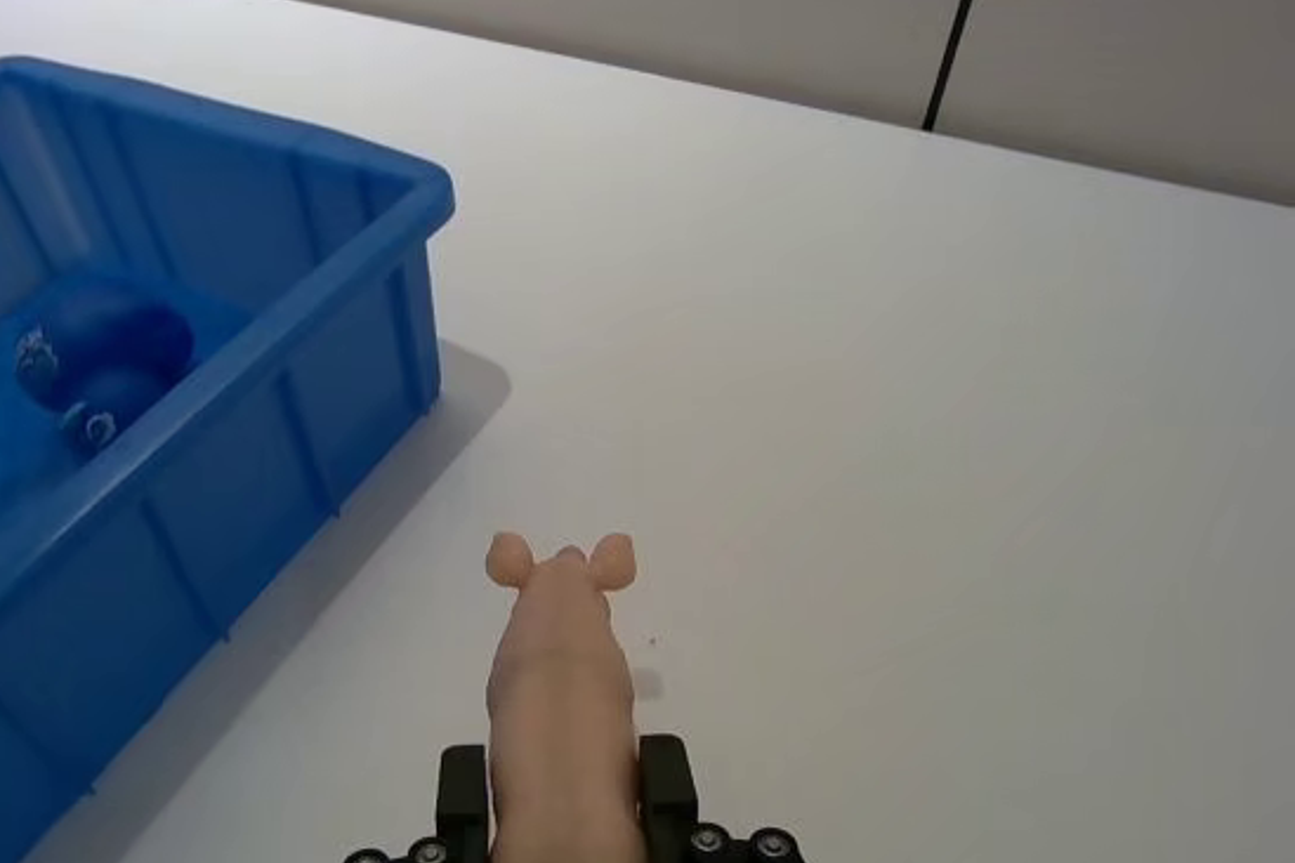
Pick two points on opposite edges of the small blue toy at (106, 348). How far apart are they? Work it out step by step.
Real size ≈ 4.3 cm
Endpoints: (43, 404), (158, 304)
Size in the image = √((158 - 43)² + (404 - 304)²) = 152 px
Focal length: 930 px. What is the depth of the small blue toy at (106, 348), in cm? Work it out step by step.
Distance from the camera = focal length · real size / size in the image = 930 · 4.3 / 152 = 26.3 cm
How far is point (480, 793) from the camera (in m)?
0.16
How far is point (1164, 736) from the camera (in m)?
0.21
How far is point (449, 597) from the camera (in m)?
0.24
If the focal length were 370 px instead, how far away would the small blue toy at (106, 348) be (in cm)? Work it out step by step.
Distance from the camera = focal length · real size / size in the image = 370 · 4.3 / 152 = 10.5 cm
